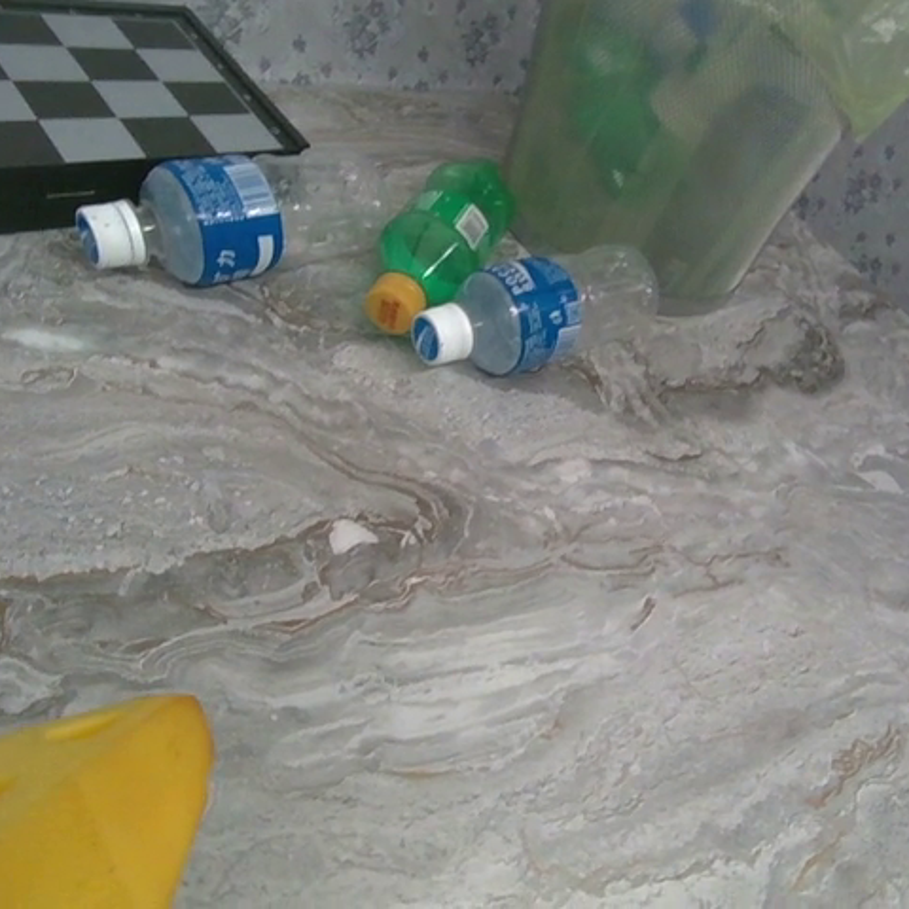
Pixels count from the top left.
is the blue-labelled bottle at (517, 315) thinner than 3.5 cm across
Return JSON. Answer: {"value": false}
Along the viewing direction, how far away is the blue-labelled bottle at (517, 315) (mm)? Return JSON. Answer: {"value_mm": 406}
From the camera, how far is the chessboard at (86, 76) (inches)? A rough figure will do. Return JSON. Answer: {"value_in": 17}
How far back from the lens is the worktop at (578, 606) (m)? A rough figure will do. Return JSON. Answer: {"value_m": 0.36}
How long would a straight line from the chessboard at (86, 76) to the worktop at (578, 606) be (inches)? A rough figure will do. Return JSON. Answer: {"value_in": 17}
